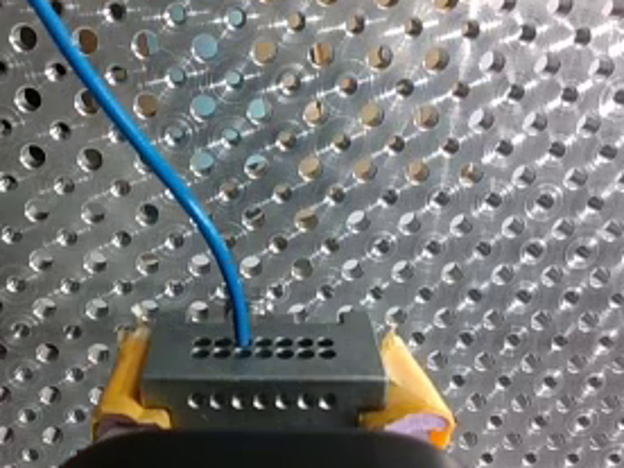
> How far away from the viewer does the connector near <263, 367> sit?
12.4 centimetres.
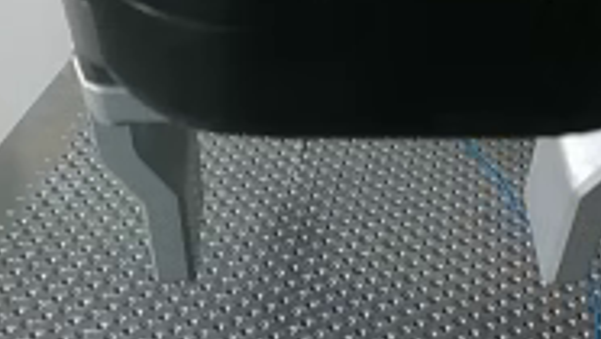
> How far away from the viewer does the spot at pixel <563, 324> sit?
72.3 centimetres.
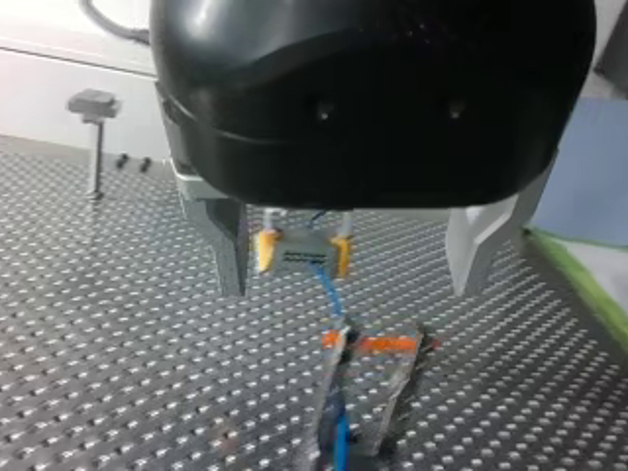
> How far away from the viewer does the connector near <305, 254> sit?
40.6 centimetres.
